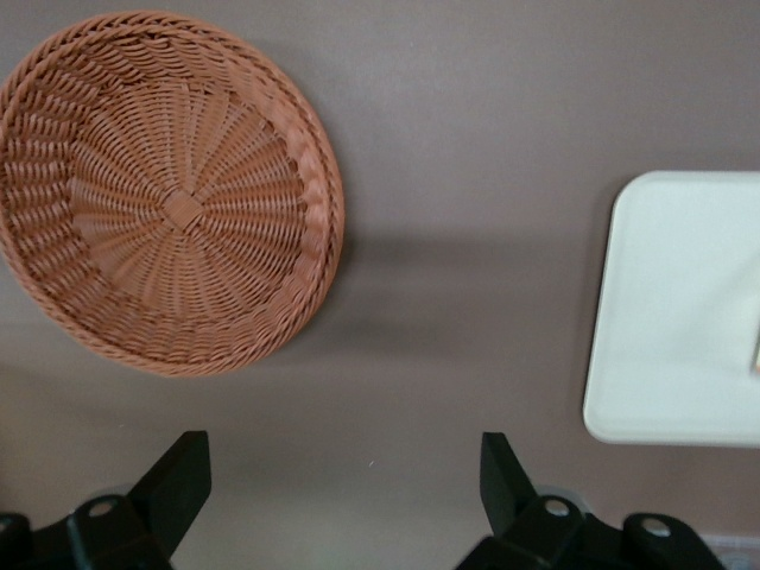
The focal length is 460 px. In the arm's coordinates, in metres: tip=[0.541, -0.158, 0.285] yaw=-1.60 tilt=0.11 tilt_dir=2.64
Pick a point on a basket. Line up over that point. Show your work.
Basket: at (172, 195)
Going straight down, the gripper lands at: (383, 269)
Offset right in the image ≈ -0.187 m
Offset up in the image ≈ 0.072 m
Image right, in the arm's axes = (cos(yaw), sin(yaw)) = (cos(-1.60), sin(-1.60)) = (-0.029, -1.000)
Image up, in the arm's axes = (-sin(yaw), cos(yaw)) = (1.000, -0.029)
Move = offset right · image right + offset up · image up = -0.187 · (-0.029, -1.000) + 0.072 · (1.000, -0.029) = (0.077, 0.185) m
Goal = tip + move = (0.541, -0.158) + (0.077, 0.185) = (0.618, 0.027) m
Distance to move = √(0.077² + 0.185²) = 0.200 m
Lined up already (within 0.02 m)? 0.200 ≥ 0.02, so no
